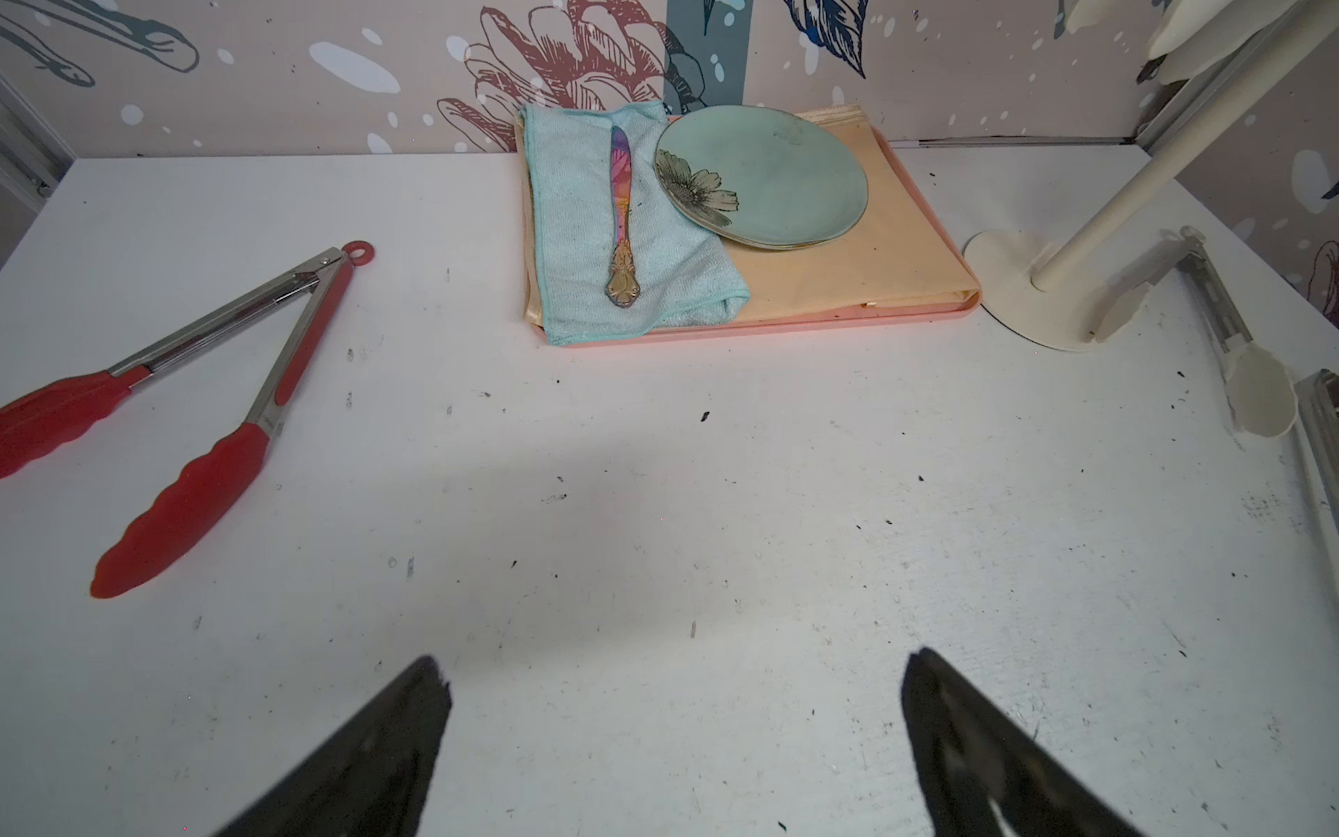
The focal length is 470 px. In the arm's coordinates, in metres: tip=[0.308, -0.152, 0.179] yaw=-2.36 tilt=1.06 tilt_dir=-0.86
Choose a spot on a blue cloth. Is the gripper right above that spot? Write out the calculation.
Blue cloth: at (694, 291)
Going straight down, the gripper lands at: (624, 714)
Gap right in the picture ≈ 0.037 m
Gap up in the picture ≈ 0.236 m
Picture right, in the arm's axes = (cos(yaw), sin(yaw)) = (cos(-2.36), sin(-2.36)) = (-0.710, -0.704)
Picture up, in the arm's axes = (-sin(yaw), cos(yaw)) = (0.704, -0.710)
Move = gap right * picture right + gap up * picture up = 0.037 * (-0.710, -0.704) + 0.236 * (0.704, -0.710) = (0.140, -0.194) m
Target = tip + move = (0.308, -0.152) + (0.140, -0.194) = (0.448, -0.346) m
Length of the move = sqrt(0.140^2 + (-0.194)^2) = 0.239 m
Lined up (within 0.02 m)? 0.239 >= 0.02, so no
